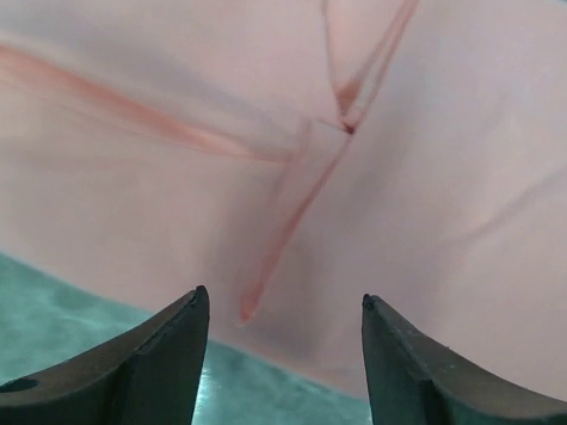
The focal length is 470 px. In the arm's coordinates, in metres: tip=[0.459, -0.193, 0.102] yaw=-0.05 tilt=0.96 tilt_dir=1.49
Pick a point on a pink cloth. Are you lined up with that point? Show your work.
Pink cloth: pixel (297, 137)
Spot straight below the gripper: (285, 297)
Gap right in the image ≈ 0.005 m
Gap up in the image ≈ 0.081 m
Image right, in the arm's axes = (cos(yaw), sin(yaw)) = (cos(-0.05), sin(-0.05)) = (0.999, -0.050)
Image up, in the arm's axes = (-sin(yaw), cos(yaw)) = (0.050, 0.999)
Move = gap right × image right + gap up × image up = 0.005 × (0.999, -0.050) + 0.081 × (0.050, 0.999) = (0.009, 0.081) m
Target = tip + move = (0.459, -0.193) + (0.009, 0.081) = (0.468, -0.112) m
Length of the move = √(0.009² + 0.081²) = 0.081 m
Lined up (within 0.02 m)? 0.081 ≥ 0.02, so no
